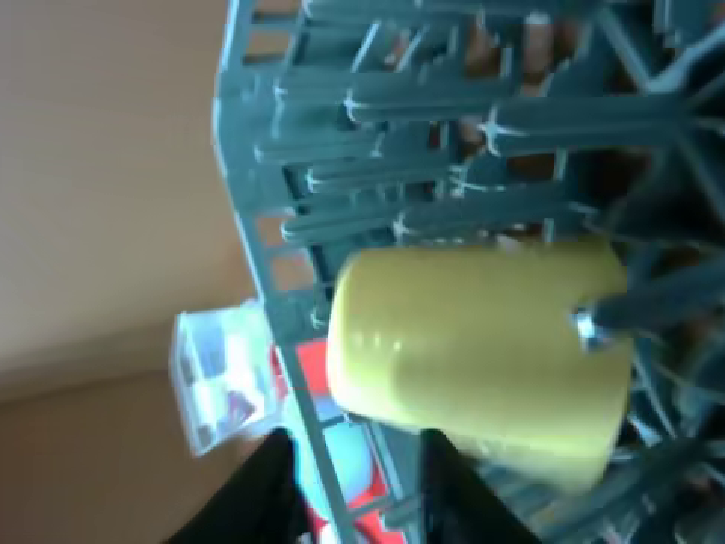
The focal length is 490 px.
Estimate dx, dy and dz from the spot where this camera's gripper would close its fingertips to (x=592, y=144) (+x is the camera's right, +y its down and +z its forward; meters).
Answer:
(0.069, -0.072, 0.049)

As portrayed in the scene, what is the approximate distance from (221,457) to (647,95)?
1.148 metres

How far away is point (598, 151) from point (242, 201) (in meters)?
0.219

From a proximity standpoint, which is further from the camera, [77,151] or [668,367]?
[77,151]

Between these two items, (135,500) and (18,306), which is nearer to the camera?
(18,306)

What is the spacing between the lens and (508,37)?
0.681 feet

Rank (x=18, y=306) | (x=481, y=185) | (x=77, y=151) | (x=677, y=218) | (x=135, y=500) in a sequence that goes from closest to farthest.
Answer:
1. (x=677, y=218)
2. (x=481, y=185)
3. (x=77, y=151)
4. (x=18, y=306)
5. (x=135, y=500)

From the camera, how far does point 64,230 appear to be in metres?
0.621

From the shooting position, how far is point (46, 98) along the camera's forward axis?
0.413 m

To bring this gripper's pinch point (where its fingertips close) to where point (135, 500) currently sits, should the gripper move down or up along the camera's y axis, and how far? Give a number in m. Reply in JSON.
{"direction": "down", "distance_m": 0.448}

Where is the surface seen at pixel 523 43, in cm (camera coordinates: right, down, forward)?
(7.0, -9.9, 21.2)

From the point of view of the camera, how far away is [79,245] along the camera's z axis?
66.8 centimetres

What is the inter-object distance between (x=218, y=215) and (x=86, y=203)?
18.8 centimetres

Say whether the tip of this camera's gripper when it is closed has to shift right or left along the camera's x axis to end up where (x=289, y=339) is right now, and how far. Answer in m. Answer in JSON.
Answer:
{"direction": "left", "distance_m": 0.044}

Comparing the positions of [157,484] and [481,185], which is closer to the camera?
[481,185]

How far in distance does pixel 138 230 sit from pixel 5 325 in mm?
369

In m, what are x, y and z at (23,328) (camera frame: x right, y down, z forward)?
(-0.619, 0.103, 0.880)

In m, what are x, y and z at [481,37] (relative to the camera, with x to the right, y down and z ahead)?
(0.056, -0.112, 0.232)

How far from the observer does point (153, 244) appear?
739 mm

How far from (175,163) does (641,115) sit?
1.713 ft

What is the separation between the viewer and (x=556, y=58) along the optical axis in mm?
202

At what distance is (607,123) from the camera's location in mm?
144

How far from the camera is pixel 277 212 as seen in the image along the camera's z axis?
33.3 centimetres

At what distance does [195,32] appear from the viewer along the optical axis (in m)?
0.400

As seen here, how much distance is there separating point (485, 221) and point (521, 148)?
48 mm

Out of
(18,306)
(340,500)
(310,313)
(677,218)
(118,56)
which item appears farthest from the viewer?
(18,306)

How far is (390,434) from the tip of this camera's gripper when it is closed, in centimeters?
21.2
